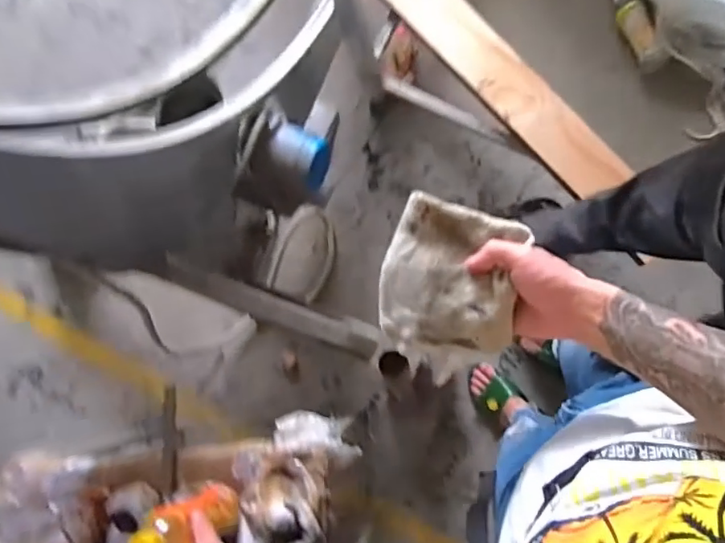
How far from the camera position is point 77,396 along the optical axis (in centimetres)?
149.5

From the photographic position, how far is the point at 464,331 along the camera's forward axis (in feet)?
1.673

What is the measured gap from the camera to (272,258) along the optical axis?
1326mm

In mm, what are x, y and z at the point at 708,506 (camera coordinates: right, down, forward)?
(210, 142, 310)

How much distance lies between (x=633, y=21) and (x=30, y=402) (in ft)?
5.693

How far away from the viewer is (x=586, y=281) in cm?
45.7

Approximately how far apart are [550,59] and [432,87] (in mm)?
318

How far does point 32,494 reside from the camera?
813 millimetres

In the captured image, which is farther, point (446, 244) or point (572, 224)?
point (572, 224)

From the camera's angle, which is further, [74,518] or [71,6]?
[71,6]

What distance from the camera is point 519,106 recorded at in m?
1.187

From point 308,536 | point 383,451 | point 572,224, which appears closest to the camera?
point 308,536

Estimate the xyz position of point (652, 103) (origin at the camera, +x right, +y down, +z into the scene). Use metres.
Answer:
(0.721, -0.415, 1.368)

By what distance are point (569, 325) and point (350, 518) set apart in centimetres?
92.4

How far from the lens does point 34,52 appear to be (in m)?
1.514

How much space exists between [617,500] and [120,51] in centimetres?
162.5

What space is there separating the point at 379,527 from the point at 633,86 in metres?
1.257

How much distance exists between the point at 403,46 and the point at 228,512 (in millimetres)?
1124

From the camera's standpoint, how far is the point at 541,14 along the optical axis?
1418 millimetres

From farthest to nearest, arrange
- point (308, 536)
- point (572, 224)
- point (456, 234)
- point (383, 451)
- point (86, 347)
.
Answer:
point (86, 347)
point (383, 451)
point (572, 224)
point (308, 536)
point (456, 234)

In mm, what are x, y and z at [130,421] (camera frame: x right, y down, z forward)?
(-568, 373, 1387)

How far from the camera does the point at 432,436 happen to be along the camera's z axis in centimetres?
132.4
